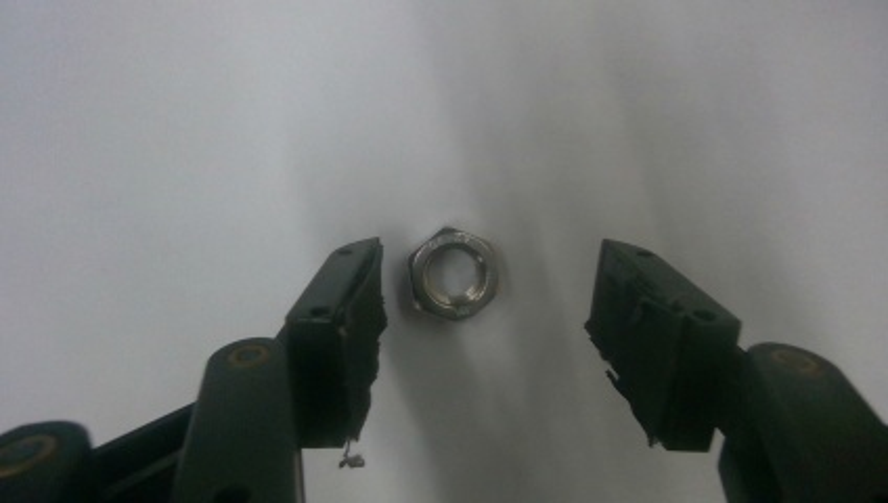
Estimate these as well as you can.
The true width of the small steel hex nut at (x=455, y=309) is 0.021 meters.
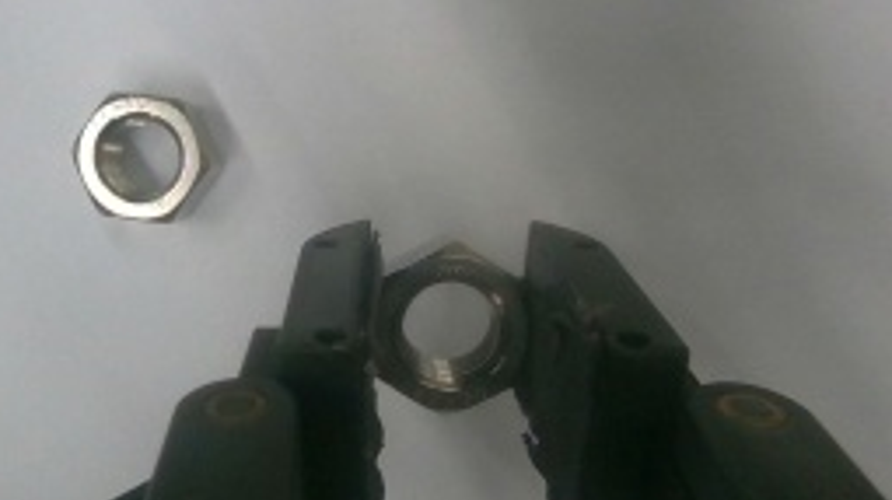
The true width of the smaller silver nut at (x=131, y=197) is 0.023 meters.
